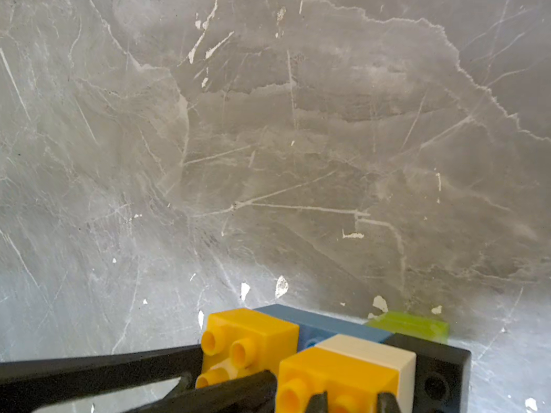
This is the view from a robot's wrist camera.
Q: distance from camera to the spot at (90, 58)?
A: around 0.319 m
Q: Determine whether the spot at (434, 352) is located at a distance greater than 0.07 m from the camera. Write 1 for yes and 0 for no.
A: 1
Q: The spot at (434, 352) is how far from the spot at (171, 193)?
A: around 0.197 m
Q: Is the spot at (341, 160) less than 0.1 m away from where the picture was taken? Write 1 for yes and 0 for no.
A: 0
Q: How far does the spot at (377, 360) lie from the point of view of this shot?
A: around 0.096 m
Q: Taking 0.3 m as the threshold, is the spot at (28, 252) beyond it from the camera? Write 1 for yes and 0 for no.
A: 1
